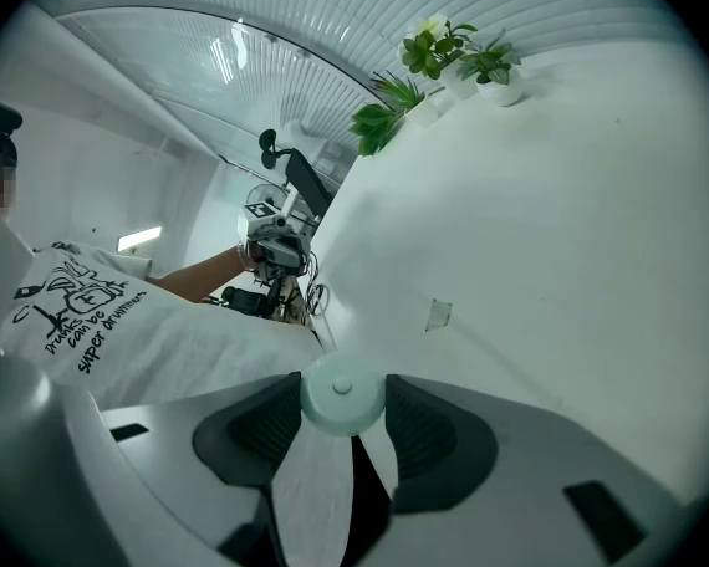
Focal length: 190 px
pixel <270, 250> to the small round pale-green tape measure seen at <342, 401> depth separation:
9in.
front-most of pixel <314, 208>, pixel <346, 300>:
Pixel <346, 300>.
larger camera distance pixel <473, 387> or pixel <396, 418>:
Pixel <473, 387>.
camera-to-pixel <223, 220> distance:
136in.
